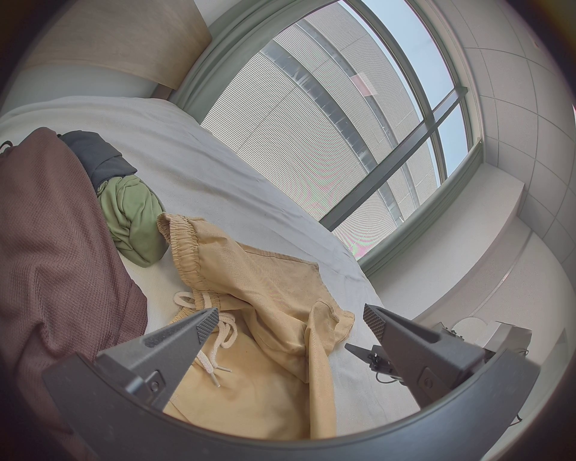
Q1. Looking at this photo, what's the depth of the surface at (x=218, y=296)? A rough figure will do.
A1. 16 centimetres

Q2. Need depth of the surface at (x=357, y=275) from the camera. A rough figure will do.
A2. 99 centimetres

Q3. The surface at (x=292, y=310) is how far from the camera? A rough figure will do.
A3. 26 centimetres

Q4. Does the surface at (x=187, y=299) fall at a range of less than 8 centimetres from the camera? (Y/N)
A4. N

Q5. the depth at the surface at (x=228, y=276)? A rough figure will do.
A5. 15 centimetres

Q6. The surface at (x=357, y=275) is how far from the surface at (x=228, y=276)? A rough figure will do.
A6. 104 centimetres

